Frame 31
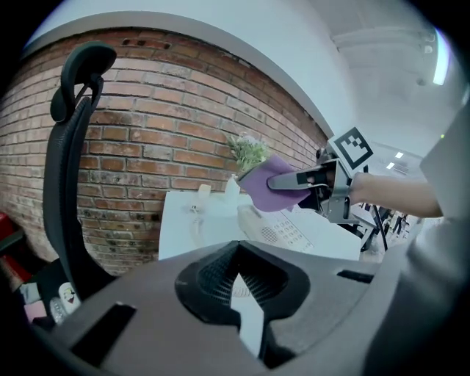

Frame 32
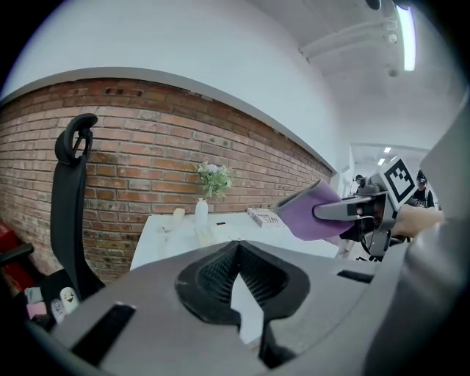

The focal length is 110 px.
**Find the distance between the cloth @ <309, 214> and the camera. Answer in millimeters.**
About 189 millimetres

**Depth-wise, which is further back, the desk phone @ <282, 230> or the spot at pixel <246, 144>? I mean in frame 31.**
The spot at pixel <246, 144>

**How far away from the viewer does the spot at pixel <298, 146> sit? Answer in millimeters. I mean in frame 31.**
About 773 millimetres

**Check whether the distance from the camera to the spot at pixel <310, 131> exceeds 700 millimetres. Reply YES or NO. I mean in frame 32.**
YES

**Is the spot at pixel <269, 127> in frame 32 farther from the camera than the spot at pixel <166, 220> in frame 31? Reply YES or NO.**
YES

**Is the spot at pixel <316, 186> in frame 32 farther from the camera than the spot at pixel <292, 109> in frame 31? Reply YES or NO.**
NO

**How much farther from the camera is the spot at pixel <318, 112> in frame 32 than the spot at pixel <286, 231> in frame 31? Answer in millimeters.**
726 millimetres

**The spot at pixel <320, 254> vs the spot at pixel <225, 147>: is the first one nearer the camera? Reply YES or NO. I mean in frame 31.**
YES

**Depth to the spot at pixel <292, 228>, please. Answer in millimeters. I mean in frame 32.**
About 216 millimetres

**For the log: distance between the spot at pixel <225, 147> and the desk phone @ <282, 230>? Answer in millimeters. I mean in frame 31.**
About 425 millimetres

